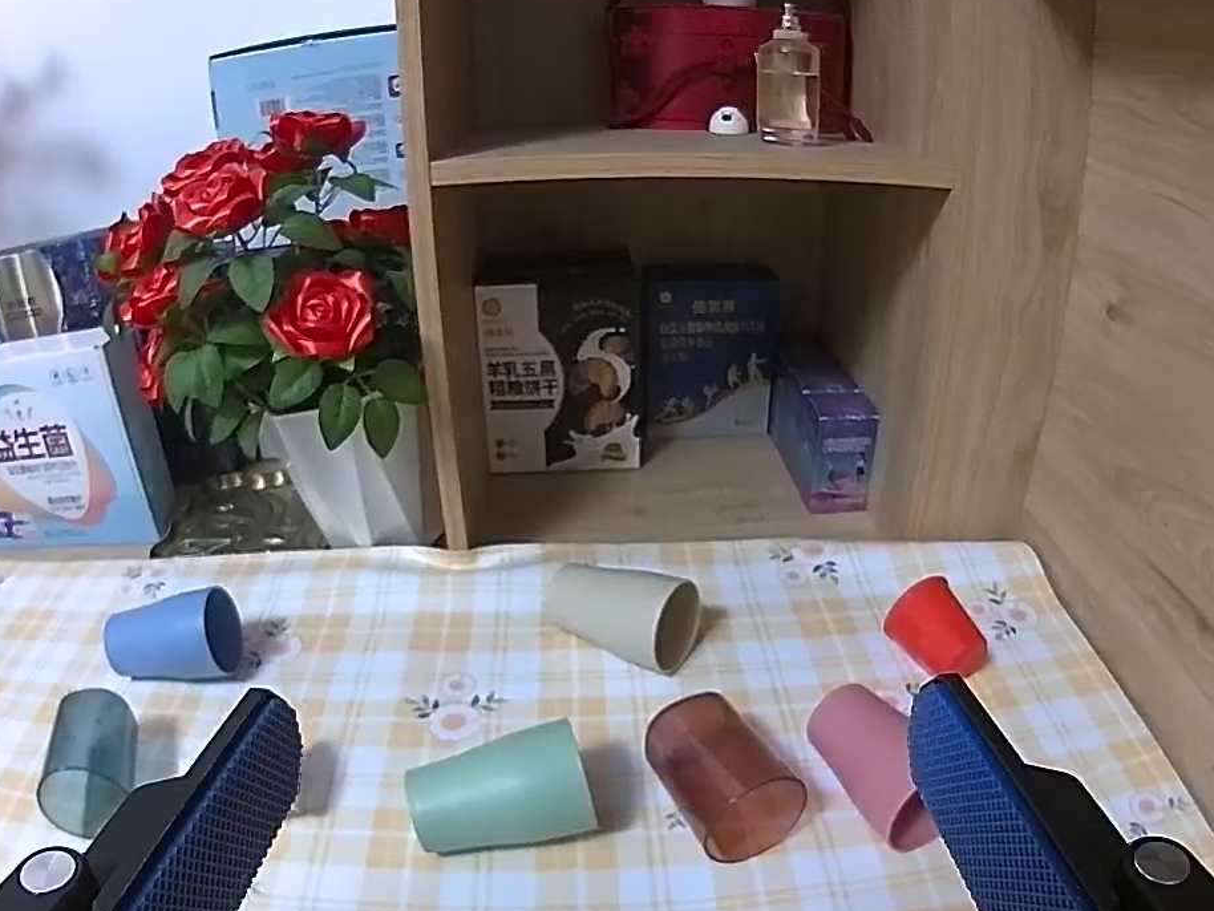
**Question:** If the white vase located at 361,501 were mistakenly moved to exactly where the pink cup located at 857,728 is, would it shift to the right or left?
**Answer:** right

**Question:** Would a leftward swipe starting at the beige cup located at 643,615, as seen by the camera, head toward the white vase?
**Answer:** yes

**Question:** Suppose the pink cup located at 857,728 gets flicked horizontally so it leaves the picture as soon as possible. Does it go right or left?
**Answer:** right

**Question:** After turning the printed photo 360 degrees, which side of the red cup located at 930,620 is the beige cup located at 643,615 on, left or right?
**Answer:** left

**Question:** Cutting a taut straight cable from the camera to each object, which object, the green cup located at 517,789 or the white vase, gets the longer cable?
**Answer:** the white vase

